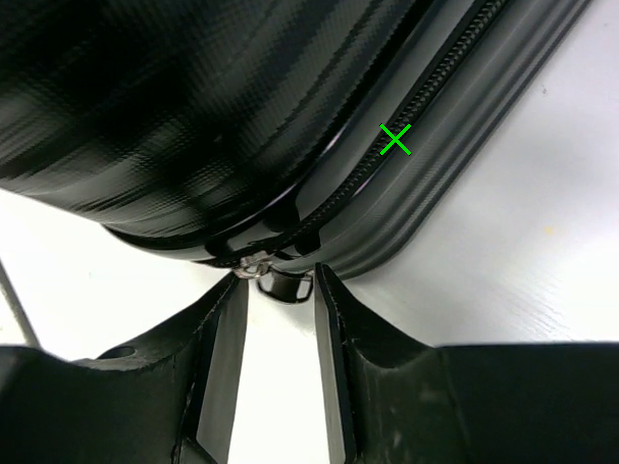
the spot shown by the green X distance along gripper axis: 2.3 centimeters.
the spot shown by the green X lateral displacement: Right 3.8 centimeters.
